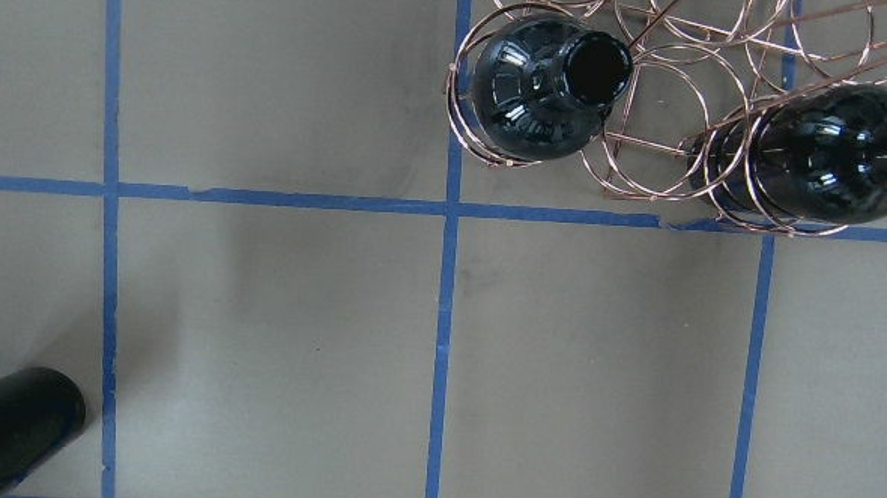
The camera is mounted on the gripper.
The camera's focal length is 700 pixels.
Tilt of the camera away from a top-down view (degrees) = 5
